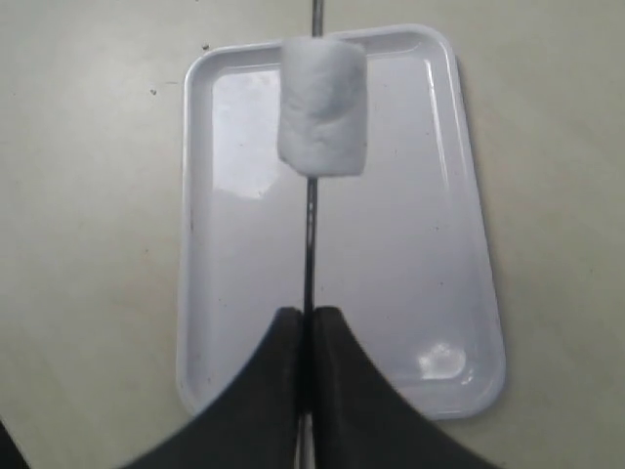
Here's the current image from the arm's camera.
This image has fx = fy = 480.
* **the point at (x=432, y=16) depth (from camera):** 33.9 cm
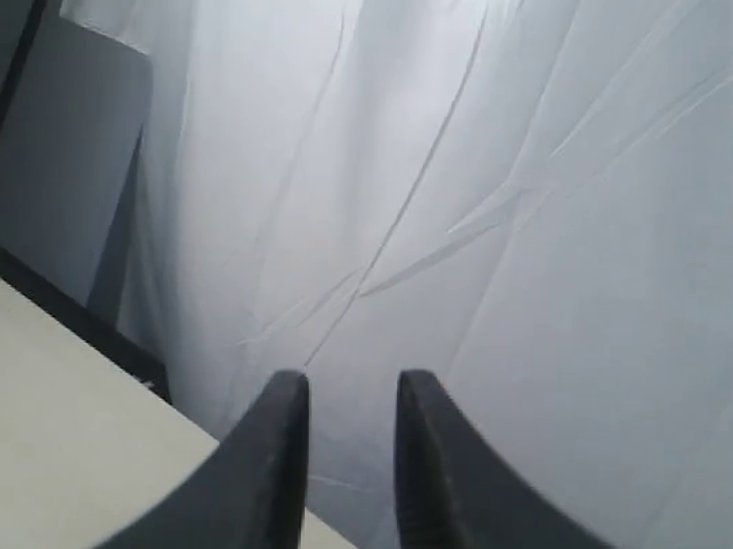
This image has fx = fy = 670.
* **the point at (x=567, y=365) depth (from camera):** 71.0 cm
